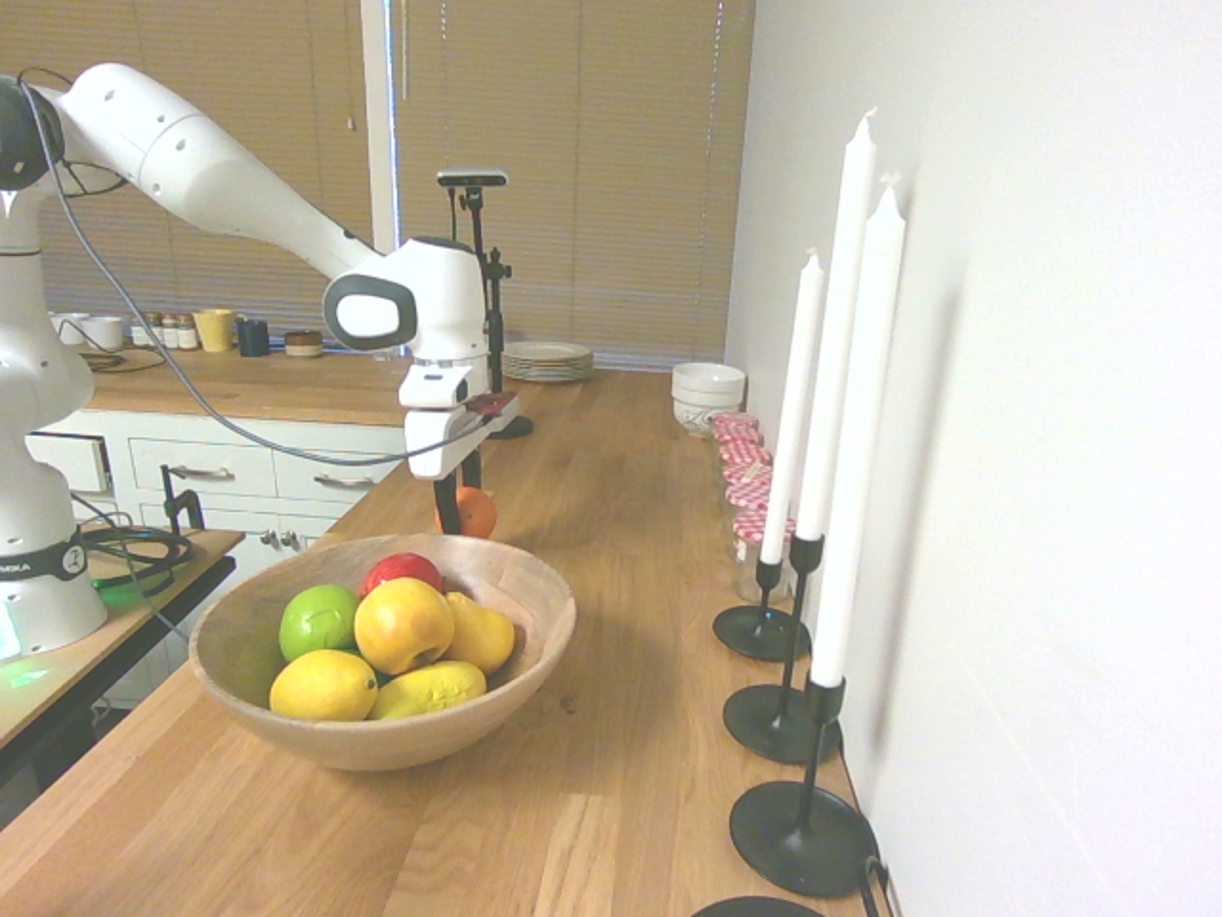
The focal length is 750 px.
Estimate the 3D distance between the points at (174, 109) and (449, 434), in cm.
43.7
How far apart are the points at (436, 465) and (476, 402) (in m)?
0.107
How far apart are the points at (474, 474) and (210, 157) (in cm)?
45.1
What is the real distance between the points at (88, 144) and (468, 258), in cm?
40.5
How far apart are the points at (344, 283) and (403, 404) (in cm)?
14.5
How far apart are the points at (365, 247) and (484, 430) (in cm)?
26.9
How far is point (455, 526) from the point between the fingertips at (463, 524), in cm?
4.5
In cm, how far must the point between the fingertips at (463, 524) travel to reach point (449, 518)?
5.1
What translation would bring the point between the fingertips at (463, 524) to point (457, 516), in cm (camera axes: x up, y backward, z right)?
1.4, 5.1, 0.3
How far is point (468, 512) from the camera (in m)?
0.977
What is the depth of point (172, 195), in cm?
79.1
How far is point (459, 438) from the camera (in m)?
0.872
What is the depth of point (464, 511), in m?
0.977
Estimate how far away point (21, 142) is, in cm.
73.9
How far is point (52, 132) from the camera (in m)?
0.753
